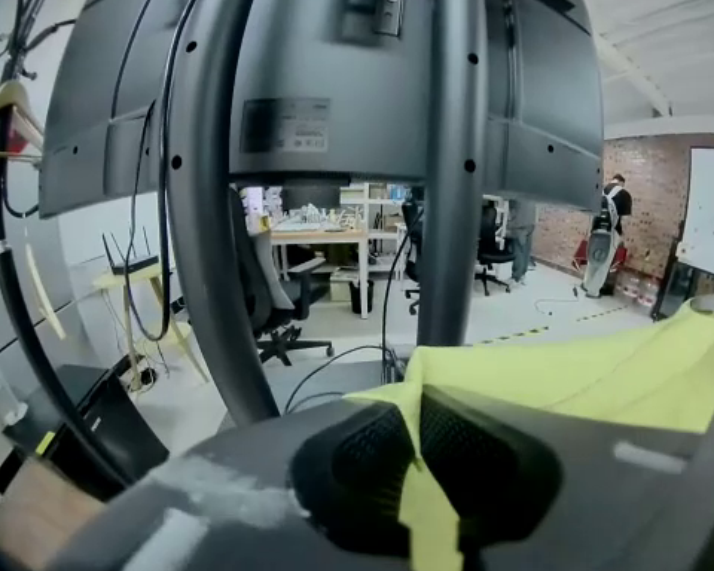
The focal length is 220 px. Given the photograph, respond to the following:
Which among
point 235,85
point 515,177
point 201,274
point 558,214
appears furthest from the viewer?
point 558,214

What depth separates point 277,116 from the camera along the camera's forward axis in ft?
0.632

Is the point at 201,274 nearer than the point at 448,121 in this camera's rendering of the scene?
No

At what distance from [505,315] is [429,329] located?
2055 mm

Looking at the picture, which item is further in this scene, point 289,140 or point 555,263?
point 555,263

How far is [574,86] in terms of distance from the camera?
0.191m

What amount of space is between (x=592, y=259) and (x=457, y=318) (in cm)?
319.6

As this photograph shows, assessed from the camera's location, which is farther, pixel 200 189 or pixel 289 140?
pixel 289 140

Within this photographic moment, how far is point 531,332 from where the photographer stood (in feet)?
4.903

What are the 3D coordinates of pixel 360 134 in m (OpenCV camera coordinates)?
(-0.001, -0.152, 0.202)

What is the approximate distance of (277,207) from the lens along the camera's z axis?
2236mm

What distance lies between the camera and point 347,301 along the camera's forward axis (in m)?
2.200

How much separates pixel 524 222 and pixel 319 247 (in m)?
2.526

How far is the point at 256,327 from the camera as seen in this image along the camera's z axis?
40.03 inches

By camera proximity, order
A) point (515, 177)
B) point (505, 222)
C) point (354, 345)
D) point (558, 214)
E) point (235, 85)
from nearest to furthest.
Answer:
point (235, 85) → point (515, 177) → point (354, 345) → point (505, 222) → point (558, 214)

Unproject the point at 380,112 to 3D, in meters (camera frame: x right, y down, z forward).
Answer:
(0.017, -0.178, 0.195)

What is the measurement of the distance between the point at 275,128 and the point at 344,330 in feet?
5.360

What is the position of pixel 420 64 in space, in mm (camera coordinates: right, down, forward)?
(58, -245, 177)

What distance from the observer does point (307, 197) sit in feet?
7.345

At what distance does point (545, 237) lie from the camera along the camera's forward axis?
326.5cm

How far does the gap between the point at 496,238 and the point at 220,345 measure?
2.987 metres

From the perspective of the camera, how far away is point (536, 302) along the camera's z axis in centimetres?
196.7

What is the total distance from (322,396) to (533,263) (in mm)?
4207
